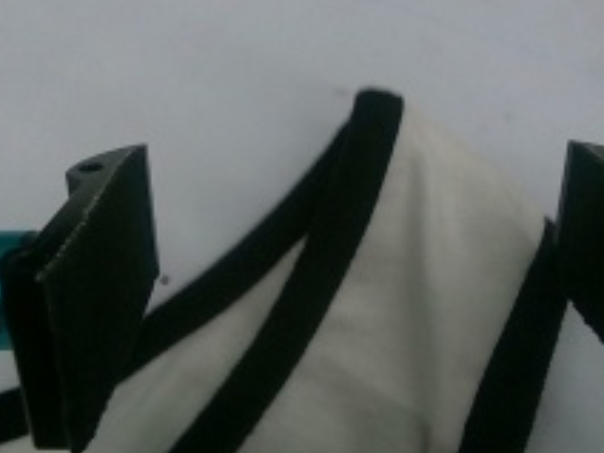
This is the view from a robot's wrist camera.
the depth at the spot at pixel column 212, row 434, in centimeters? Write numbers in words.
eleven centimetres

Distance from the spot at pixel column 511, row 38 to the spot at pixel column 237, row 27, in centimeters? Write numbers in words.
seven centimetres

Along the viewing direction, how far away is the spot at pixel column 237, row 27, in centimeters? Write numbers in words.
fifteen centimetres

